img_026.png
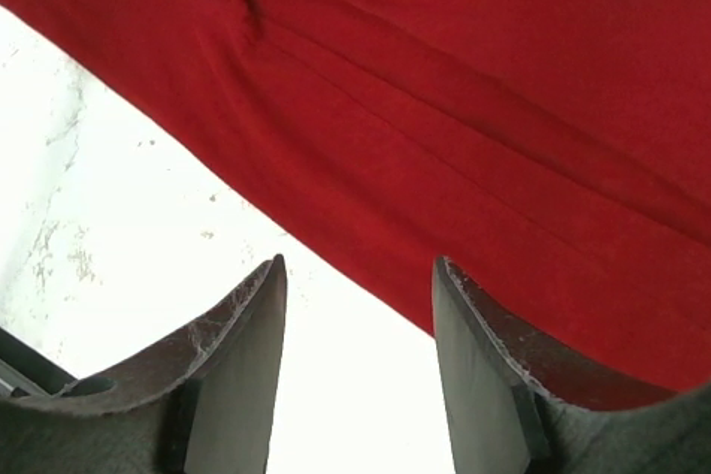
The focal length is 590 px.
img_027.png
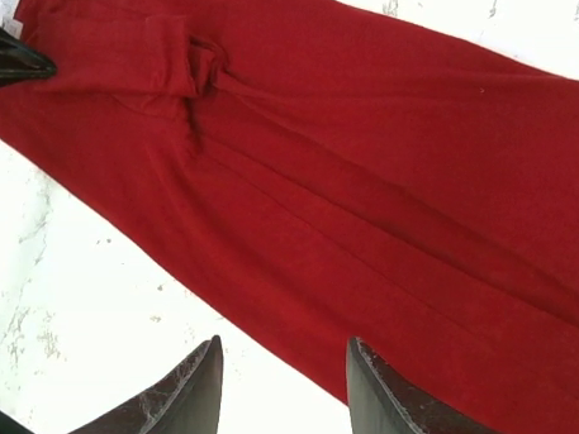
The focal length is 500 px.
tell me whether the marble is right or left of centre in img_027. left
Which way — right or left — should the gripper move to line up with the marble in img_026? left
